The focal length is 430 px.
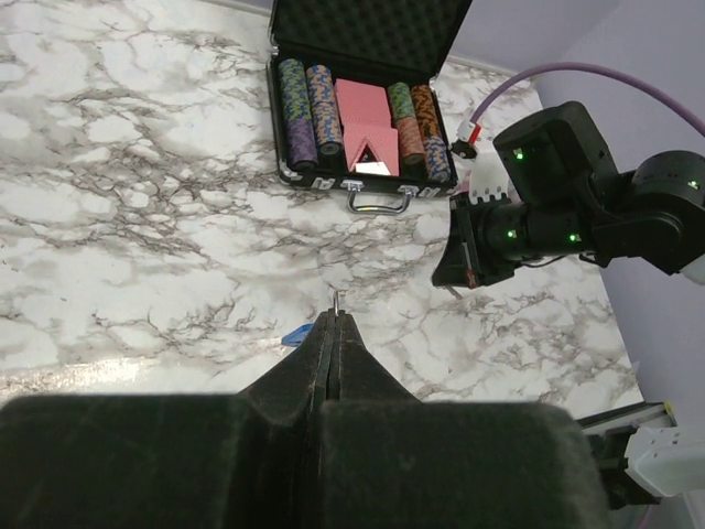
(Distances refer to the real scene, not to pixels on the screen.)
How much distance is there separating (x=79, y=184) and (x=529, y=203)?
48.7 centimetres

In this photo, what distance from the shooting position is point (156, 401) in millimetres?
34

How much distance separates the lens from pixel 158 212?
0.521 meters

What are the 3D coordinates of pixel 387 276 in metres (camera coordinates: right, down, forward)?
(0.046, 0.009, 0.631)

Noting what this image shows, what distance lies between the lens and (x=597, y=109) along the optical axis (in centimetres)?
88.9

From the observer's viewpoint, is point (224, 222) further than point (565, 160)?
Yes

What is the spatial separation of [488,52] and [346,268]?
24.40 inches

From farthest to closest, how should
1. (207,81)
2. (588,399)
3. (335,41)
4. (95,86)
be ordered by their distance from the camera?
(588,399) → (335,41) → (207,81) → (95,86)

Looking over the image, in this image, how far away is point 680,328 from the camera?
761 mm

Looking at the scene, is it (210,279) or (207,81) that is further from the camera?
(207,81)

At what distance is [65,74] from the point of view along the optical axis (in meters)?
0.529

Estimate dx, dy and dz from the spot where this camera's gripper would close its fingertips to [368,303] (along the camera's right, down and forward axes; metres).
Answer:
(0.024, 0.028, 0.453)

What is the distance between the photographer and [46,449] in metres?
0.031

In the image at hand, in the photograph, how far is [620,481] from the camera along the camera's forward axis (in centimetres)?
52.0

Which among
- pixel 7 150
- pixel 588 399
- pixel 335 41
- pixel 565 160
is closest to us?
pixel 565 160

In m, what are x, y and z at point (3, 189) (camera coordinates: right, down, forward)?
(-0.378, -0.087, 0.458)

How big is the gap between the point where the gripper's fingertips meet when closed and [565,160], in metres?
0.278

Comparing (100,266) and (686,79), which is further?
(686,79)

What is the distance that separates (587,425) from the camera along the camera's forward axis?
27.56 inches

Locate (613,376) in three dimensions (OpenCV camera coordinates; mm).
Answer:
(461, 191, 765)

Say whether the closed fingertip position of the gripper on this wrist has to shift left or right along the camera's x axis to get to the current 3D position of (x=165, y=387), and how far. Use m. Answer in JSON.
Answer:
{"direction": "left", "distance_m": 0.198}

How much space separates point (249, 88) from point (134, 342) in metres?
0.396

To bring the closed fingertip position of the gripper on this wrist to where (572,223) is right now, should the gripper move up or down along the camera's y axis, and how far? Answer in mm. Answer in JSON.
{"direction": "up", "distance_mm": 58}

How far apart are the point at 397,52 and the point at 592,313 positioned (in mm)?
584

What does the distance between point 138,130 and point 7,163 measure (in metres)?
0.144

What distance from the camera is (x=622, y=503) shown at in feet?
1.733

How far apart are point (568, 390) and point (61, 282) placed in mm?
737
